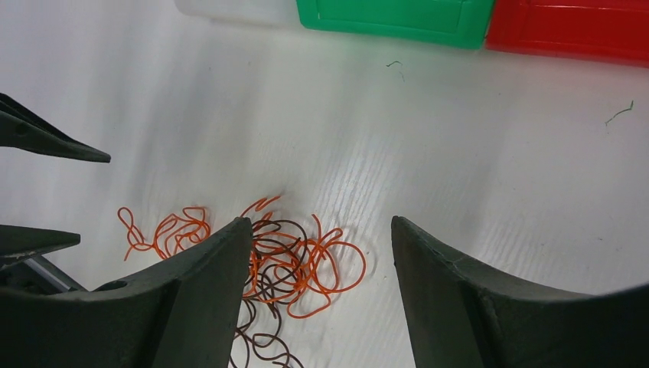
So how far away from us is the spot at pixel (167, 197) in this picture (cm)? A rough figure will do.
About 32 centimeters
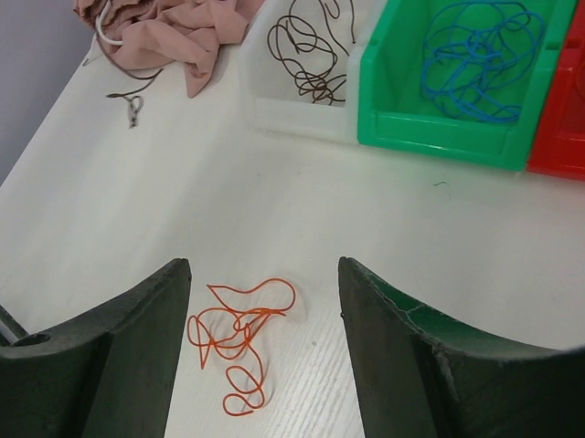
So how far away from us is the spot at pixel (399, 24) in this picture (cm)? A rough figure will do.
About 31 centimeters
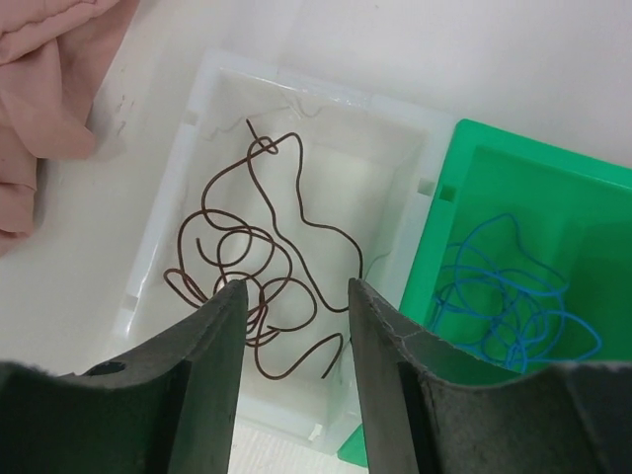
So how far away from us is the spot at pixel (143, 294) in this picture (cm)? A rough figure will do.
About 19 centimeters
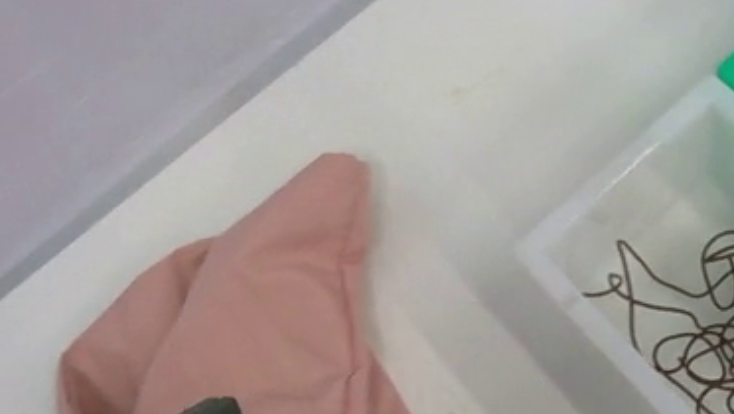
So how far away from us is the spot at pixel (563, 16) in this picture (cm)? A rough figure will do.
About 50 centimeters
